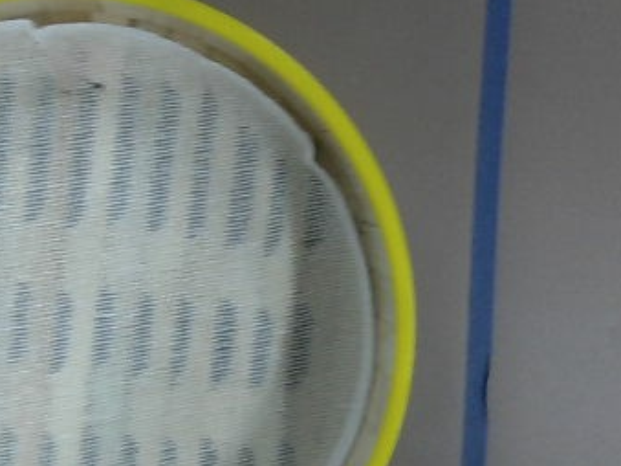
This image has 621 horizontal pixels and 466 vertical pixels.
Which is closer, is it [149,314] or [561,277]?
[149,314]

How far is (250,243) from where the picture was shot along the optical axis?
0.298 meters

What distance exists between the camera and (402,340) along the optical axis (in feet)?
0.981

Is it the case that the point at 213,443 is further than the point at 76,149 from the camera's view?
Yes

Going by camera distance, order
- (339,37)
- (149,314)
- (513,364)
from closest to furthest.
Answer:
1. (149,314)
2. (339,37)
3. (513,364)

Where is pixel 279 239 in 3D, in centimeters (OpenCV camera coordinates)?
(-1.1, 0.2, 29.8)

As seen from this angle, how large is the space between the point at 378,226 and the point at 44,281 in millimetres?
116

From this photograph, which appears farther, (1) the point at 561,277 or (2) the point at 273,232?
(1) the point at 561,277

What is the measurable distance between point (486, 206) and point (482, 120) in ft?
0.110

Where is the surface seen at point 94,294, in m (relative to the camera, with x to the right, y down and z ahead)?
(-0.075, 0.021, 0.291)

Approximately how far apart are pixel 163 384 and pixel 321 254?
7.2 centimetres

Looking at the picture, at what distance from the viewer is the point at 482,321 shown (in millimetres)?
341

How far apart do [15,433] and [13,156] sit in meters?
0.096

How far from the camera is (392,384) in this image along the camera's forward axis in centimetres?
30.0

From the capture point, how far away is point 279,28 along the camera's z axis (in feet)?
1.034

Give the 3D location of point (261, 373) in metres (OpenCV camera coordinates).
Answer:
(-0.018, 0.050, 0.305)

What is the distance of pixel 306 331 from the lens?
30.4cm

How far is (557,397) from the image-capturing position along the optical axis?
0.350 metres

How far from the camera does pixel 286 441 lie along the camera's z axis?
30.7 centimetres

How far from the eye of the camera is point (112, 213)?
289 millimetres

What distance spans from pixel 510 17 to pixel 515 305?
11.2 centimetres

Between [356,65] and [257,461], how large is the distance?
150 mm

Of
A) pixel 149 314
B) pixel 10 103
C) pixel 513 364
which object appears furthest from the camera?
pixel 513 364
